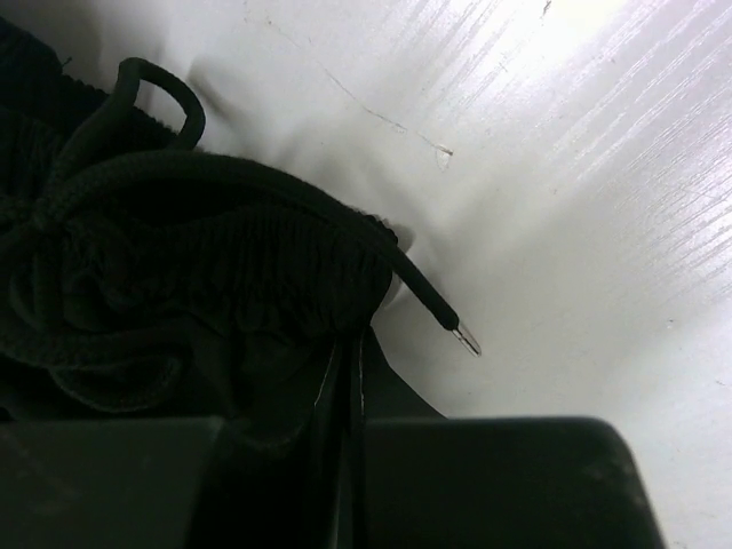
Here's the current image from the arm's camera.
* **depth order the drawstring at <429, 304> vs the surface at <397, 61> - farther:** The drawstring at <429, 304>.
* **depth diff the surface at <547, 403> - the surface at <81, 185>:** 28 mm.
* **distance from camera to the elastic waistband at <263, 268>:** 137 mm.
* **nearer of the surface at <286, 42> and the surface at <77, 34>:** The surface at <286, 42>.
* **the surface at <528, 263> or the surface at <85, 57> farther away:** The surface at <85, 57>.
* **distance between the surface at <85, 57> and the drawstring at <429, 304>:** 145 mm.
